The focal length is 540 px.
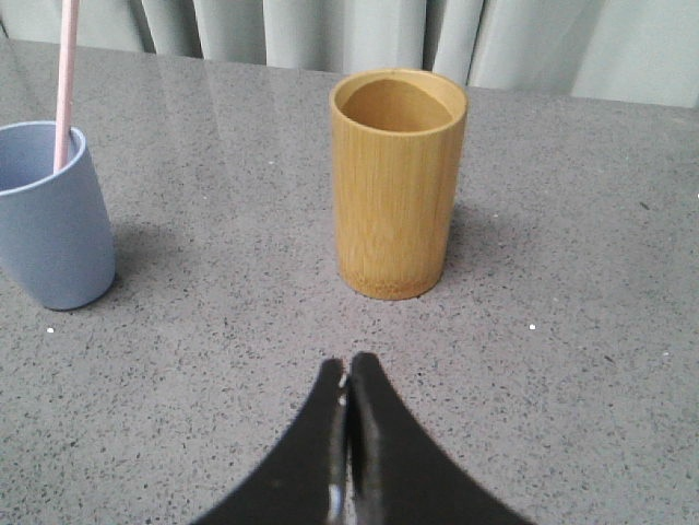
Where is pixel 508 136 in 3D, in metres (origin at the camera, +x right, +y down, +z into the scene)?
(0.157, -0.110, 0.522)

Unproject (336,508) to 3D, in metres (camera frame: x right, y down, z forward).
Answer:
(-0.001, 0.031, 0.064)

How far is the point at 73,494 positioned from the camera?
26.7 cm

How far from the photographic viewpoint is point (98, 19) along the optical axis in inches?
25.89

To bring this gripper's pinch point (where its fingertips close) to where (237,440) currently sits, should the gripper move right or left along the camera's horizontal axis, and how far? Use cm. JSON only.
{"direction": "left", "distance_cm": 6.1}

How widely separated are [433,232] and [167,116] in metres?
0.343

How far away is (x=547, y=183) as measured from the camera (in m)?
0.465

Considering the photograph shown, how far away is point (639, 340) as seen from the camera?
338 mm

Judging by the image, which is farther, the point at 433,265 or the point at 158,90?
the point at 158,90

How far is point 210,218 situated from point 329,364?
339 millimetres

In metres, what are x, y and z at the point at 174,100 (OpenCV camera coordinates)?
(-0.182, -0.159, 0.574)

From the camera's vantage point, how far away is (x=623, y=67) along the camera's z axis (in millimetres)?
582

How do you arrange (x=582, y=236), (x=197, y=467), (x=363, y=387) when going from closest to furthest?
(x=363, y=387), (x=197, y=467), (x=582, y=236)

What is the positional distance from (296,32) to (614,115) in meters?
0.355

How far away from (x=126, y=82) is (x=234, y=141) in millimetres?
183

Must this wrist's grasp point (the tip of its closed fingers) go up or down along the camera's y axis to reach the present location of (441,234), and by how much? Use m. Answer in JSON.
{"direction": "up", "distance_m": 0.042}

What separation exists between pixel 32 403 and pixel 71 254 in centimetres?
8.6

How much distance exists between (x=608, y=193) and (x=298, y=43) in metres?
0.379

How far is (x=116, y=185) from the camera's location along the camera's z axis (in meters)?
0.459

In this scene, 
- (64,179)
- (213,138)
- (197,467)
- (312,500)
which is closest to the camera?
(312,500)

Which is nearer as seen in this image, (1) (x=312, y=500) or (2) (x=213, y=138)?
(1) (x=312, y=500)

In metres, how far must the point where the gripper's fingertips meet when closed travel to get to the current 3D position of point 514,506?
0.190

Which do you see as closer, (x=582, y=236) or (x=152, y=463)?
(x=152, y=463)

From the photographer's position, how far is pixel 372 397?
92 millimetres

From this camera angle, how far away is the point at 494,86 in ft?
1.969

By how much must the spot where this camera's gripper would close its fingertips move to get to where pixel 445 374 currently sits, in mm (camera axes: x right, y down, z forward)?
(55, 42, 202)

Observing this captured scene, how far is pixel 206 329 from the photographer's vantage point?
1.124 ft
